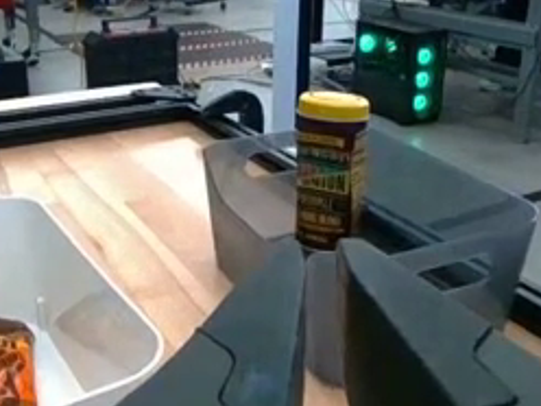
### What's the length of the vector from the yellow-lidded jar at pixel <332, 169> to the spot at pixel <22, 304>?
~231 mm.

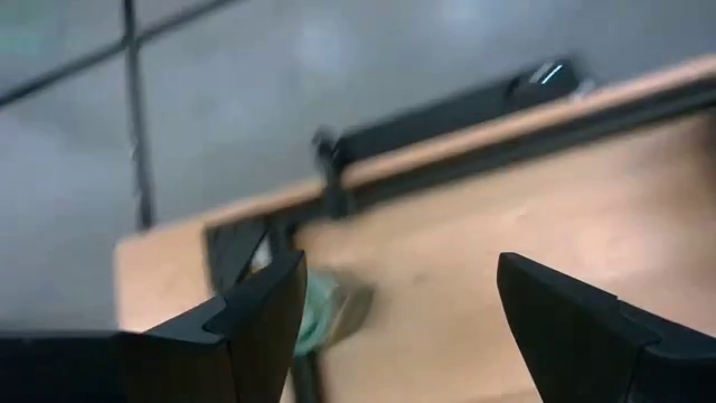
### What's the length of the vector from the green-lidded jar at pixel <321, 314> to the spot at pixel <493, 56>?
~1203 mm.

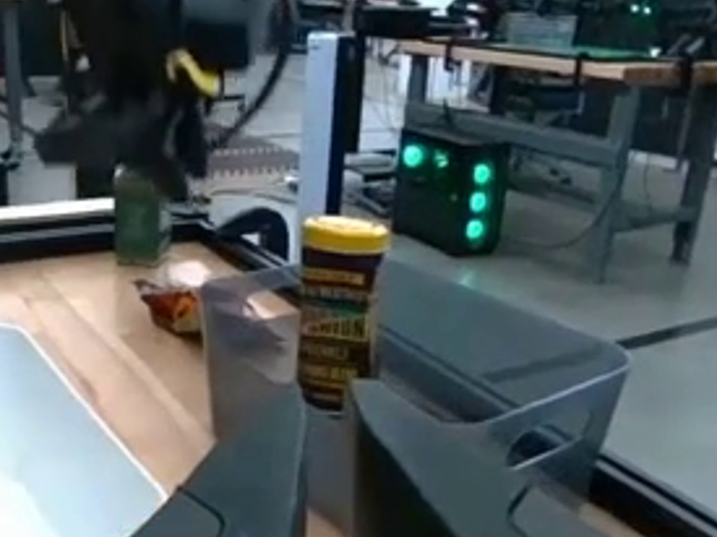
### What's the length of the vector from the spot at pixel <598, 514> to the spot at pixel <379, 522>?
~371 mm.

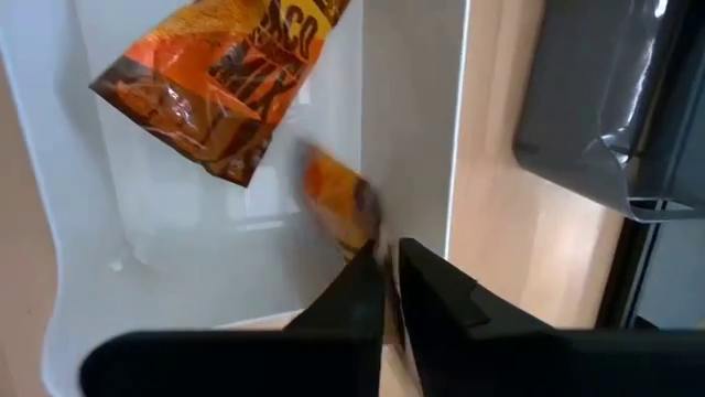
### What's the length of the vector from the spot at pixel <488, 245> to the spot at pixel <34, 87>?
~259 mm.

